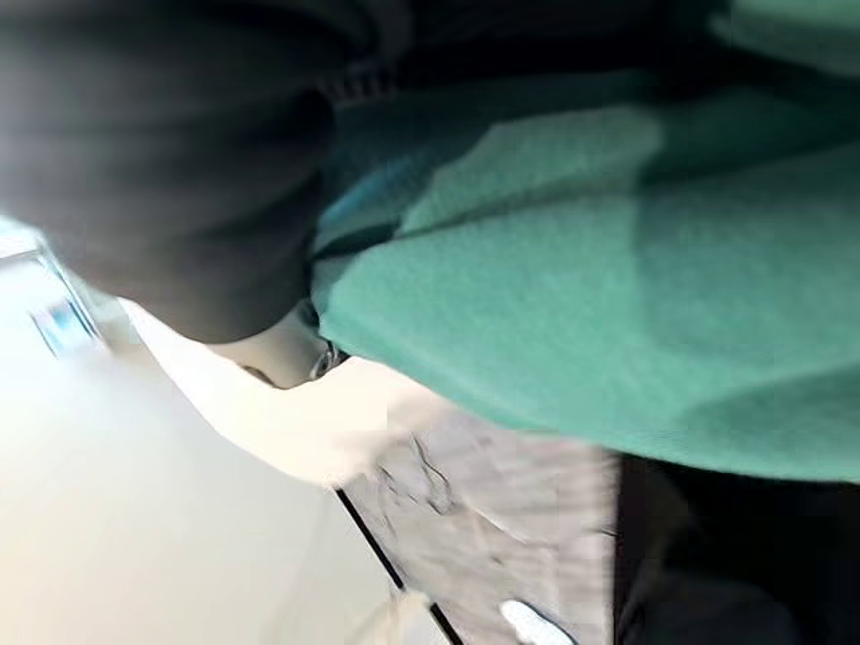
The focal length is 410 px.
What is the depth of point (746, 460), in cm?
6.5
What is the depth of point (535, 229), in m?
0.072
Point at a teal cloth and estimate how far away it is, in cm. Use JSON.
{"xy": [625, 276], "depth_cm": 7.6}
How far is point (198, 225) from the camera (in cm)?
6.3
